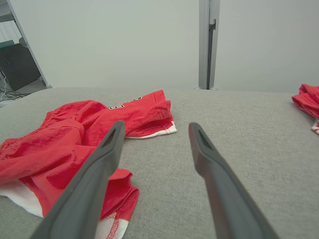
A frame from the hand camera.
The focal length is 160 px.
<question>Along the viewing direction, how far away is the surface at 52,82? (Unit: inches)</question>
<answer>40.8 in</answer>
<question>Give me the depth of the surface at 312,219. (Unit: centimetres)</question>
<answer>14.7 cm</answer>
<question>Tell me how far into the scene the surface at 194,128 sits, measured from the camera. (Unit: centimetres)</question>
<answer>10.0 cm</answer>
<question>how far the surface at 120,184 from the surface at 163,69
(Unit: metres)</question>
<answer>0.623 m</answer>
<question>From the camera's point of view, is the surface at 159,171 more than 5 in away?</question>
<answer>Yep</answer>
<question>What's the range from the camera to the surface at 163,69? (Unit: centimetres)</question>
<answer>72.4 cm</answer>
